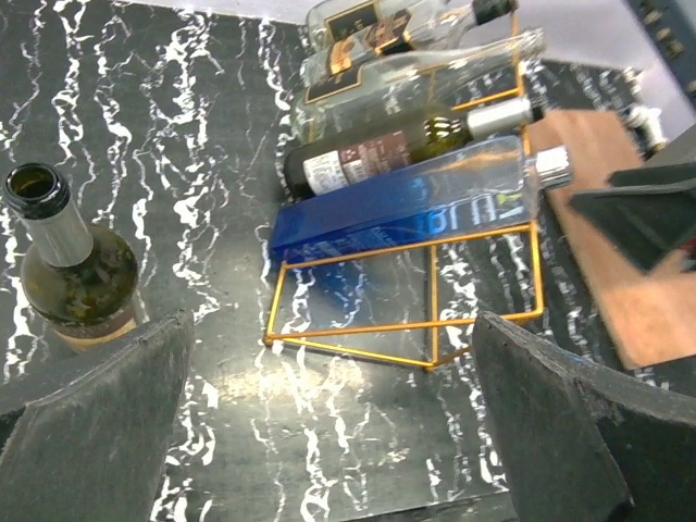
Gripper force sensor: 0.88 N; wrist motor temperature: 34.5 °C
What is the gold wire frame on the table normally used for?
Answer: Holding bottles
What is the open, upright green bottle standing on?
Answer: The black marbled surface
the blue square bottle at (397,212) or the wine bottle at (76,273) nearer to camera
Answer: wine bottle
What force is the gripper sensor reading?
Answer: The gripper force sensor reads 0.88 N.
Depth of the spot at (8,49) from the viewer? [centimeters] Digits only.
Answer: 58.2
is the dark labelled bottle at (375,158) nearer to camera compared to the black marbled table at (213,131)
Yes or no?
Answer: yes
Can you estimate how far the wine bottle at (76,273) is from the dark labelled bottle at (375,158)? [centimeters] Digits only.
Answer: 31.5
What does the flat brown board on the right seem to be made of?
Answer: Wood
